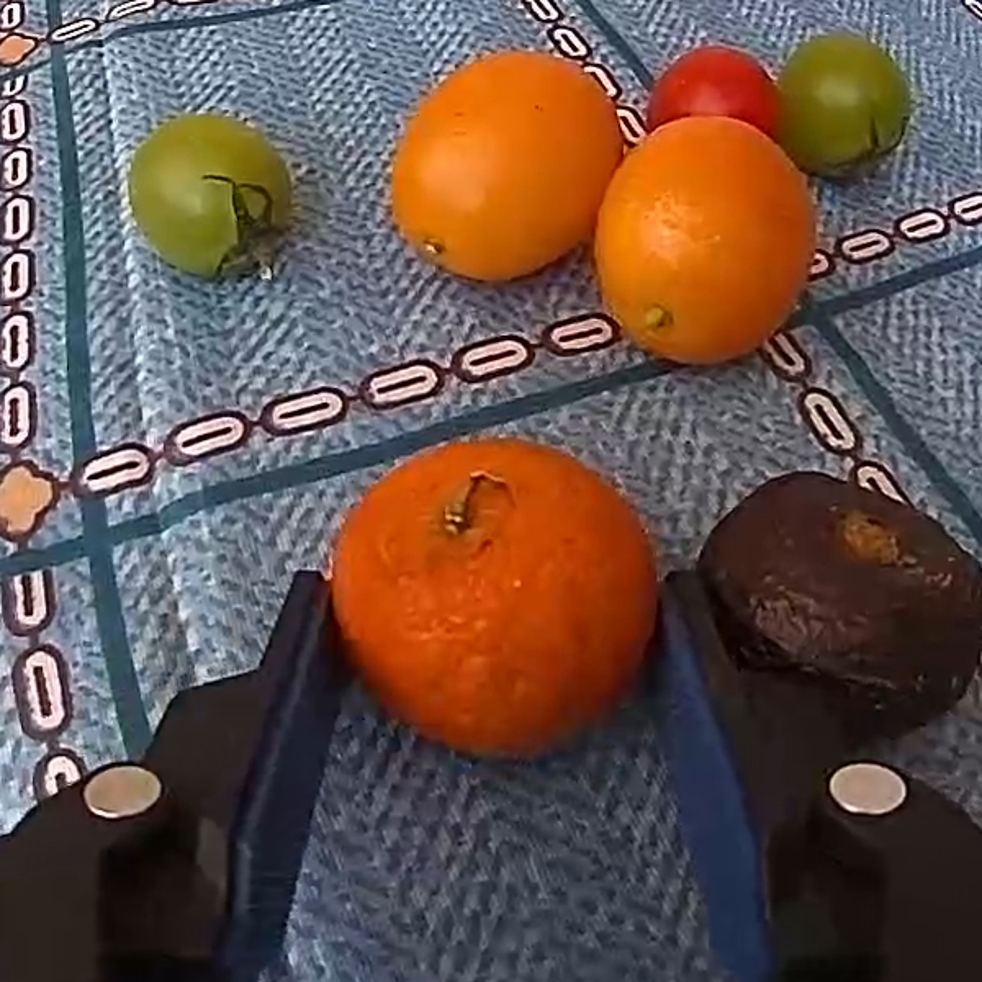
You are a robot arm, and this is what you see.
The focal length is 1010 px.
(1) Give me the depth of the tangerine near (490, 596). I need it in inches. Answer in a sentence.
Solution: From where the picture was taken, the tangerine near (490, 596) is about 4.0 inches away.
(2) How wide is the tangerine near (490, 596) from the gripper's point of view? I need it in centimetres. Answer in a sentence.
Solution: Width-wise, the tangerine near (490, 596) comes in at 3.5 centimetres.
